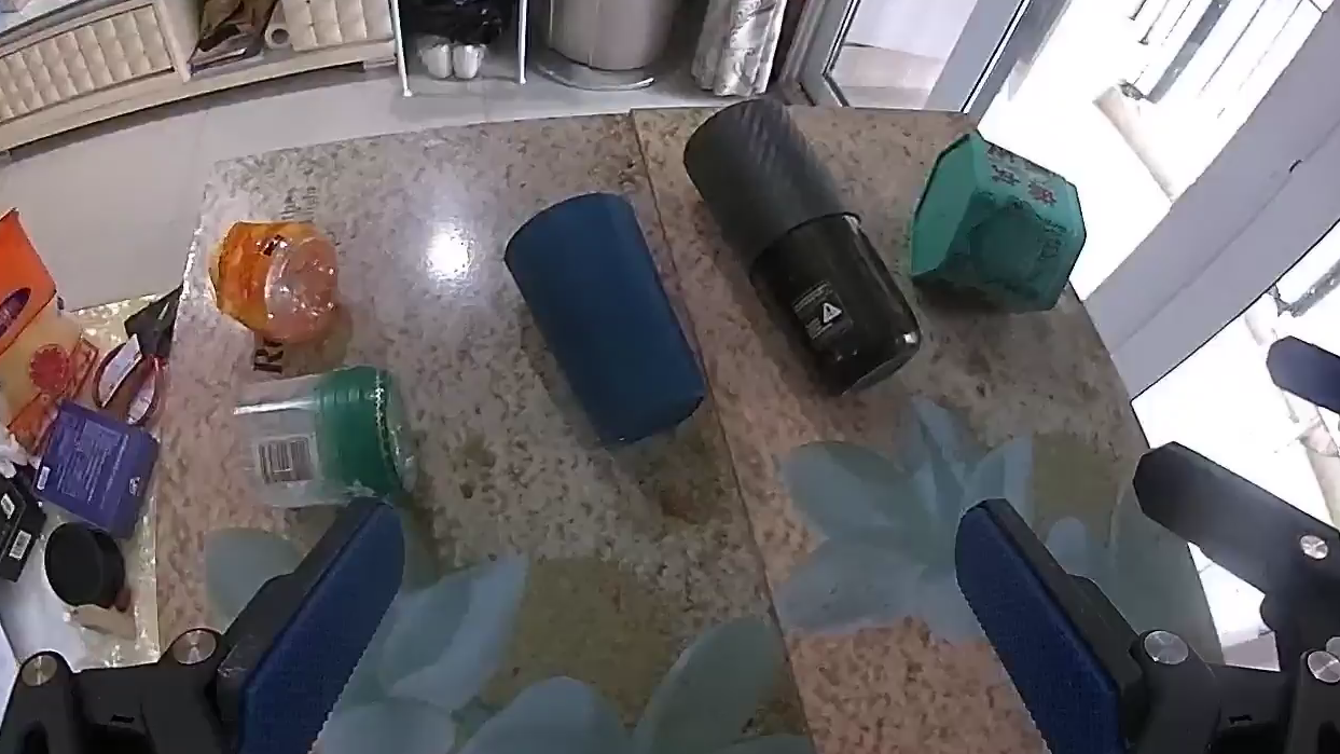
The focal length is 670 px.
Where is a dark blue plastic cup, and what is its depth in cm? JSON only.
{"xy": [581, 263], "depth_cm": 32.4}
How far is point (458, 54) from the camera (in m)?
1.492
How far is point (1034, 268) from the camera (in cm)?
38.5
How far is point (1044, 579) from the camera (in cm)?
8.5
